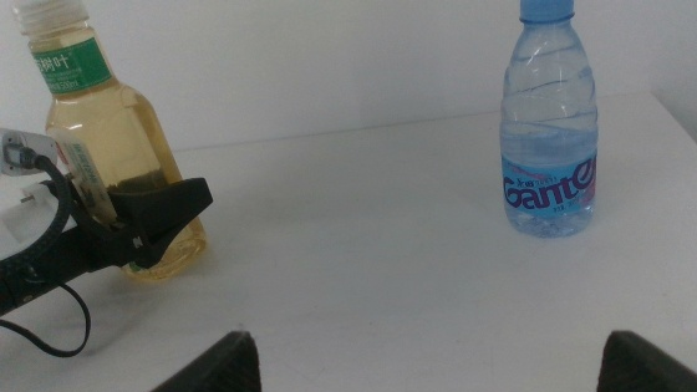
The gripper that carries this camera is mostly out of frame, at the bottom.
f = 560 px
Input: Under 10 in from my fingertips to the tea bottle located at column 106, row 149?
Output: No.
